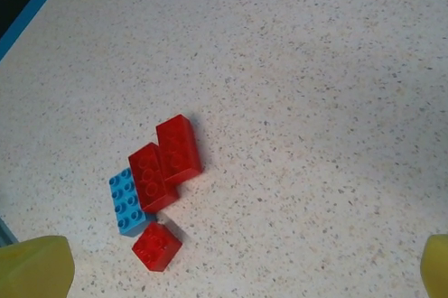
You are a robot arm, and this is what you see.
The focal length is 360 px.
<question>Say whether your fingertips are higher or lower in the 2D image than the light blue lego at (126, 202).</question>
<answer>In the 2D image, the fingertips appear lower than the light blue lego at (126, 202).</answer>
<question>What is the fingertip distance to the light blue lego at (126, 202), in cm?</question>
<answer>It's 28.0 cm.</answer>
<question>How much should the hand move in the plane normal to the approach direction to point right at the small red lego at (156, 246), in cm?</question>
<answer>The gripper should go 7.6 cm left and 16.5 cm down.</answer>
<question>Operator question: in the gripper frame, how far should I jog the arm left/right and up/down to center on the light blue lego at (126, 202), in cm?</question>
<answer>You'd move 11.4 cm left and 15.2 cm down.</answer>
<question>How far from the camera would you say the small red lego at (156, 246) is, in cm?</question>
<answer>I'd say 31.2 cm.</answer>
